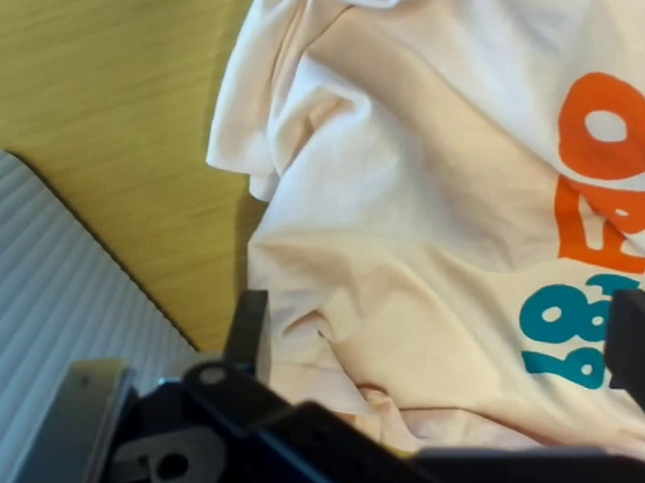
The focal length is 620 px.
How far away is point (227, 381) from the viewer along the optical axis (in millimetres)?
112

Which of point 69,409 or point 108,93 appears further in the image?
point 108,93

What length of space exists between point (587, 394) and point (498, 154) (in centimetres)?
15.2

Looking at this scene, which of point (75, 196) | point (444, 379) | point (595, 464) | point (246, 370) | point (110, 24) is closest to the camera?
point (595, 464)

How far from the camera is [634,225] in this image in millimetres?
278

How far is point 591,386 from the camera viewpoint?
334mm

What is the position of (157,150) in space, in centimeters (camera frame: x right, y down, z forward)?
(-7.1, -3.9, 27.1)

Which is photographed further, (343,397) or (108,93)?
(343,397)

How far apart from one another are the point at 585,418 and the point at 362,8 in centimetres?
25.1

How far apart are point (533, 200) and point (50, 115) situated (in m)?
0.214

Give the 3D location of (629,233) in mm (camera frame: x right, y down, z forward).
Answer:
(139, -4, 280)

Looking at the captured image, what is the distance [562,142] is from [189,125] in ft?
0.517

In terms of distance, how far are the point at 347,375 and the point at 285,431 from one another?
0.229m

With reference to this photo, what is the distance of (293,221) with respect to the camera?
0.848 feet

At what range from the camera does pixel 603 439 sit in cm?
35.1

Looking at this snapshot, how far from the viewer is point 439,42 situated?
0.250 meters

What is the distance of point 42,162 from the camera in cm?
27.0

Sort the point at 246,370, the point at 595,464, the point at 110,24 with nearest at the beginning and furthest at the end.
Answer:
the point at 595,464, the point at 246,370, the point at 110,24

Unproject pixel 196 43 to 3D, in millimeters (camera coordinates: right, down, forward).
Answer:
(-51, -80, 255)

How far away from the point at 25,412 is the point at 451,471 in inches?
5.34

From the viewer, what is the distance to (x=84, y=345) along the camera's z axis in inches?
8.75

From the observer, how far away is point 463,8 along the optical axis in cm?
24.4
